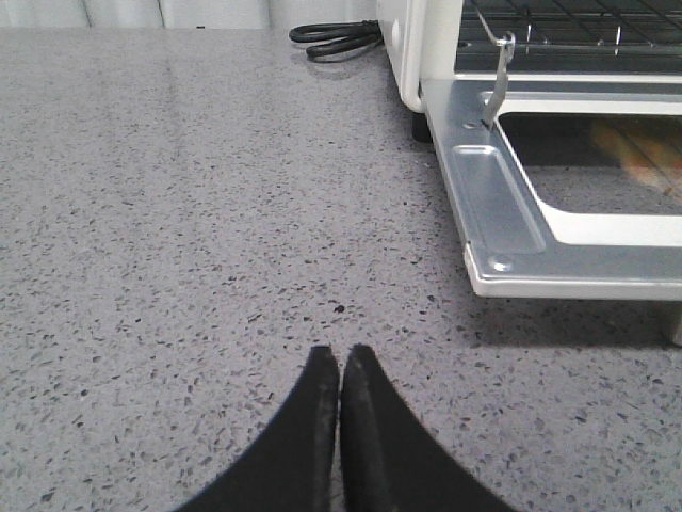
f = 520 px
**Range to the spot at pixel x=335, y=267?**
222 mm

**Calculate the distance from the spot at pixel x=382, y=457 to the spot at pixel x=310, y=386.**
23 mm

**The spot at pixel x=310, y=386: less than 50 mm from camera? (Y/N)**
N

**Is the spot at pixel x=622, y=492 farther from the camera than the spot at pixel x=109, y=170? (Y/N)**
N

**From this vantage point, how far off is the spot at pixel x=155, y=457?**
152 mm

